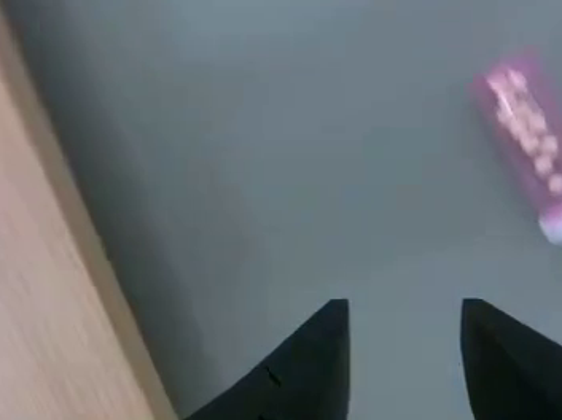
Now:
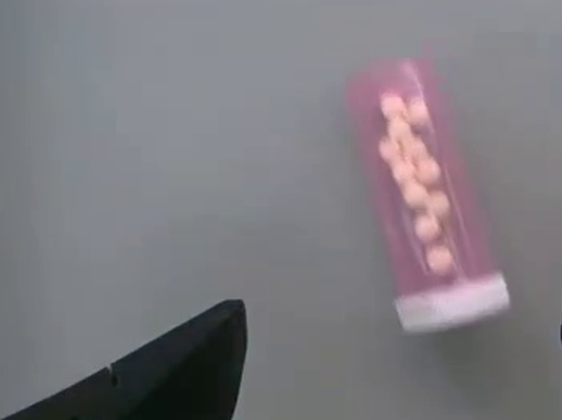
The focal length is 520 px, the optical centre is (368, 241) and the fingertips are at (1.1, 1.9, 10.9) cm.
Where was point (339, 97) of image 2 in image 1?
[462, 89]
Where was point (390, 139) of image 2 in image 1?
[504, 109]
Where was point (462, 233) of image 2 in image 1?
out of view
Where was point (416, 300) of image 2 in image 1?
[554, 221]
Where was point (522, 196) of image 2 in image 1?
out of view
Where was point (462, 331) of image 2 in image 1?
out of view
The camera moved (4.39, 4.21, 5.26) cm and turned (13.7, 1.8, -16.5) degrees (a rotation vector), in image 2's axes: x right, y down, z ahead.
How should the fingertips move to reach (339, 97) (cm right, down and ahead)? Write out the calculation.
Same point in image 1: (462, 89)
Lens distortion: small
Without the rotation = (462, 89) rotated by (-13.7, -1.8, 16.5) degrees = (463, 245)
Parallax in y = 245 - 97 = 148 px
Pixels from centre = 245 - 241 = 4 px
Depth = (focal length × move down - pixels from centre × move ahead) / parallax = (520 × 4.21 - 4 × 5.26) / 148 = (2189.2 - 21.04) / 148 = 2168.16 / 148 = 14.6 cm
Right of the camera = (x - centre x) × depth / focal length = (339 - 368) × 14.6 / 520 = -0.8 cm
Down from the camera = (y - centre y) × depth / focal length = (97 - 241) × 14.6 / 520 = -4.0 cm
From the fingertips = (right, down, depth) - fingertips = (-0.8, -4.0, 14.6) - (1.1, 1.9, 10.9) = (-1.9, -5.9, 3.7) cm
Would the fingertips close on that exact spot? no
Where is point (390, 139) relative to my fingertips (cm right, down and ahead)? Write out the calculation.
Same point in image 1: (504, 109)
Lens distortion: small
Without the rotation = (504, 109) rotated by (-13.7, -1.8, 16.5) degrees = (497, 275)
Parallax in y = 275 - 139 = 136 px
Pixels from centre = 275 - 241 = 34 px
Depth = (focal length × move down - pixels from centre × move ahead) / parallax = (520 × 4.21 - 34 × 5.26) / 136 = (2189.2 - 178.84) / 136 = 2010.36 / 136 = 14.8 cm
Right of the camera = (x - centre x) × depth / focal length = (390 - 368) × 14.8 / 520 = 0.6 cm
Down from the camera = (y - centre y) × depth / focal length = (139 - 241) × 14.8 / 520 = -2.9 cm
From the fingertips = (right, down, depth) - fingertips = (0.6, -2.9, 14.8) - (1.1, 1.9, 10.9) = (-0.5, -4.8, 3.9) cm
Would the fingertips close on that exact spot? no
